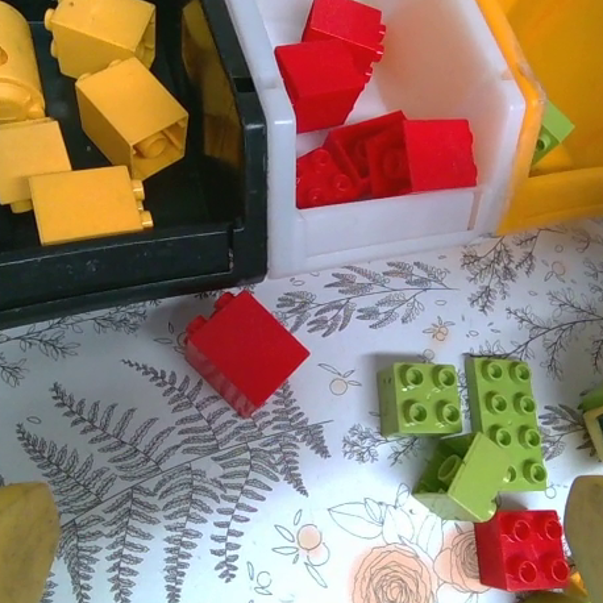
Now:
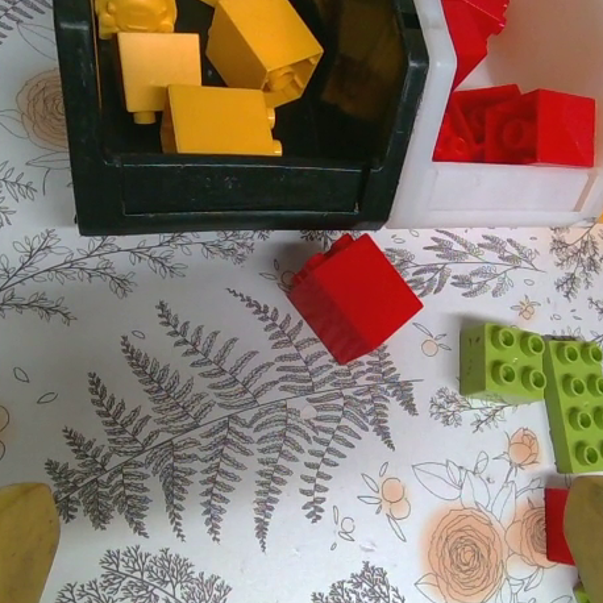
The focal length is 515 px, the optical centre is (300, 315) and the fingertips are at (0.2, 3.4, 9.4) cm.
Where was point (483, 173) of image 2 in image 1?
[359, 211]
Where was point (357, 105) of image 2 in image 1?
[231, 160]
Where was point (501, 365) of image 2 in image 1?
[412, 404]
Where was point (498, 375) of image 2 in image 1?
[409, 415]
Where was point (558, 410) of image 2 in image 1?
[480, 431]
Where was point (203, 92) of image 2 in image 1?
[63, 178]
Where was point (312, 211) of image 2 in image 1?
[184, 278]
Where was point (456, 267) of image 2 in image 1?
[361, 300]
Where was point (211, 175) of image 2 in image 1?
[71, 262]
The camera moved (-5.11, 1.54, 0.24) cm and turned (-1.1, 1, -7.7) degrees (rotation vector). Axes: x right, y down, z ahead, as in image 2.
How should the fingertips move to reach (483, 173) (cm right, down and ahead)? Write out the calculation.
Match in image 1: (359, 211)
Lens distortion: small
With the camera's turn undone = (359, 211) rotated by (1.1, -1, 7.7) degrees = (364, 209)
Disparity in x = 364 - 483 = -119 px
Pixels from centre = 364 - 300 = 64 px
Depth = (focal length × move right - pixels from centre × move ahead) / disparity = (515 × (-5.11) - 64 × 0.24) / (-119) = (-2631.65 - 15.36) / (-119) = -2647.01 / (-119) = 22.2 cm
Right of the camera = (x - centre x) × depth / focal length = (483 - 300) × 22.2 / 515 = 7.9 cm
Down from the camera = (y - centre y) × depth / focal length = (173 - 315) × 22.2 / 515 = -6.1 cm
Offset = (right, down, depth) - fingertips = (7.9, -6.1, 22.2) - (0.2, 3.4, 9.4) = (7.7, -9.5, 12.8) cm
Is that point where the fingertips would close? no
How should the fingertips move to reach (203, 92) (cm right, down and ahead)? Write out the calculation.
Match in image 1: (63, 178)
Lens distortion: small
With the camera's turn undone = (63, 178) rotated by (1.1, -1, 7.7) degrees = (72, 135)
Disparity in x = 72 - 203 = -131 px
Pixels from centre = 72 - 300 = -228 px
Depth = (focal length × move right - pixels from centre × move ahead) / disparity = (515 × (-5.11) - (-228) × 0.24) / (-131) = (-2631.65 - (-54.72)) / (-131) = -2576.93 / (-131) = 19.7 cm
Right of the camera = (x - centre x) × depth / focal length = (203 - 300) × 19.7 / 515 = -3.7 cm
Down from the camera = (y - centre y) × depth / focal length = (92 - 315) × 19.7 / 515 = -8.5 cm
Offset = (right, down, depth) - fingertips = (-3.7, -8.5, 19.7) - (0.2, 3.4, 9.4) = (-3.9, -11.9, 10.3) cm
Is that point where the fingertips would close? no
